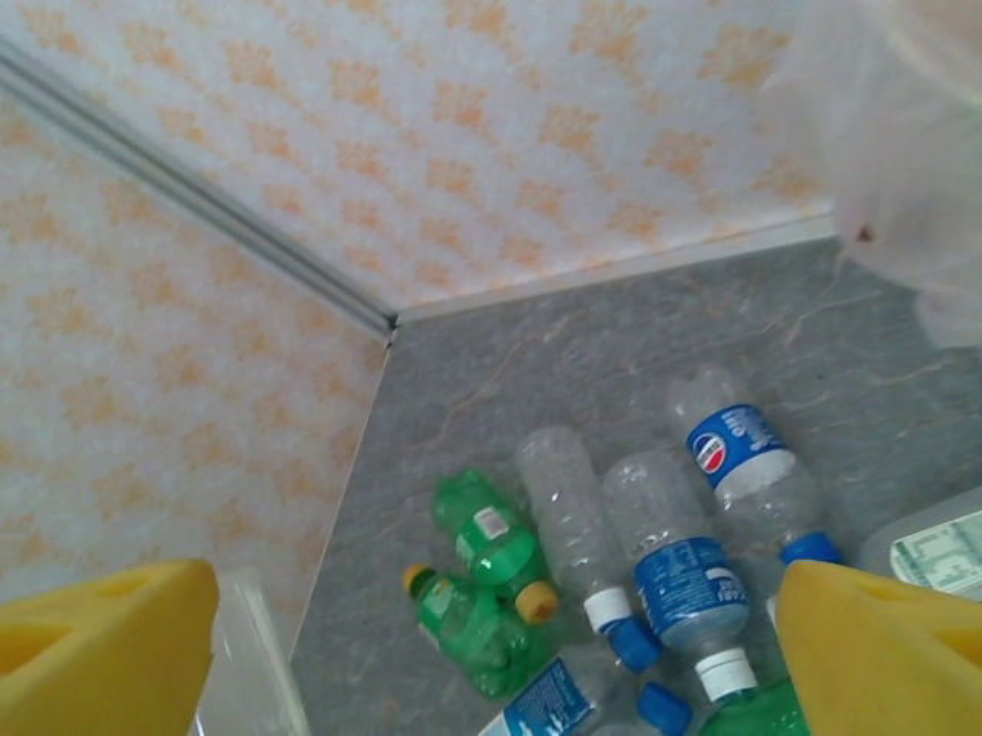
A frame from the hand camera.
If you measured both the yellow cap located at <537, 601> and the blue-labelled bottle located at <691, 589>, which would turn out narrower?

the yellow cap

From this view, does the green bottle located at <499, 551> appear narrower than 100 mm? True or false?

true

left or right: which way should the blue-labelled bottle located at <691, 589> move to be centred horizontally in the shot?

left

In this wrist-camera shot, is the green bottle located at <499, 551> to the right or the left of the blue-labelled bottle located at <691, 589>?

left

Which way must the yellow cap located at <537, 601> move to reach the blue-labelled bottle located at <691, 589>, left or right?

right

